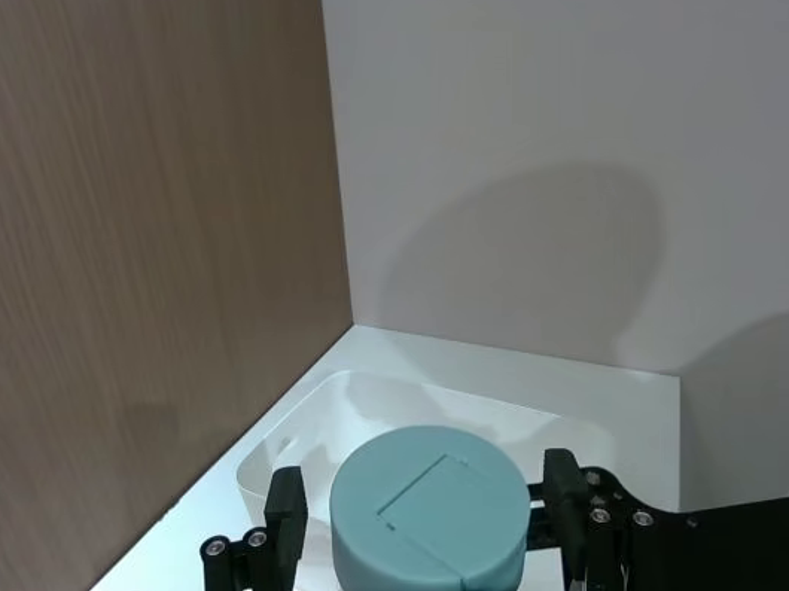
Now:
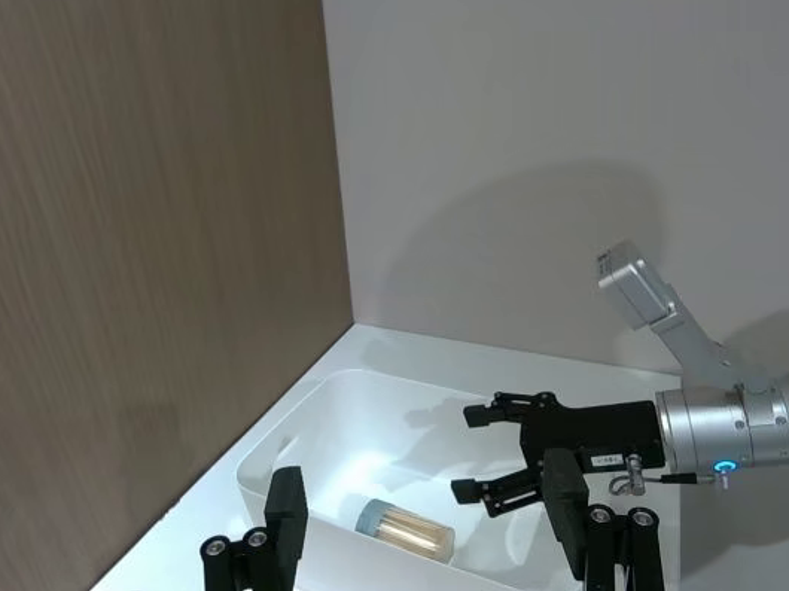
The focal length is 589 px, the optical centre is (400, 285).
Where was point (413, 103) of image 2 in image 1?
[411, 104]
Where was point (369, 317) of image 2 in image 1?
[369, 318]
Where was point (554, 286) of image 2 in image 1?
[553, 286]
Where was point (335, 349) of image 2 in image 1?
[334, 349]
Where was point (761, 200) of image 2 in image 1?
[759, 200]
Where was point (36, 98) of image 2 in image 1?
[35, 100]
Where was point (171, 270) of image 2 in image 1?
[171, 270]
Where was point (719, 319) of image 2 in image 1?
[718, 319]
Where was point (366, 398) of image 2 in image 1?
[366, 398]
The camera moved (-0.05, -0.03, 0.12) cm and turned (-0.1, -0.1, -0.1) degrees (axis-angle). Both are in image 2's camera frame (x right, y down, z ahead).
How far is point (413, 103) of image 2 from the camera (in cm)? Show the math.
Match in image 1: (411, 104)
Lens distortion: small
Corrected for the turn = (411, 104) rotated by (0.1, 0.1, 0.1) degrees = (412, 103)
Parallax in x = 412 − 413 = -1 px, too small to triangulate
Depth by eye ≈ 76.2 cm
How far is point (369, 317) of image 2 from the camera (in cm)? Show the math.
Match in image 1: (369, 318)
Lens distortion: small
Corrected for the turn = (369, 318) rotated by (0.1, 0.1, 0.1) degrees = (370, 317)
Parallax in x = 370 − 369 = 1 px, too small to triangulate
Depth by eye ≈ 94.7 cm
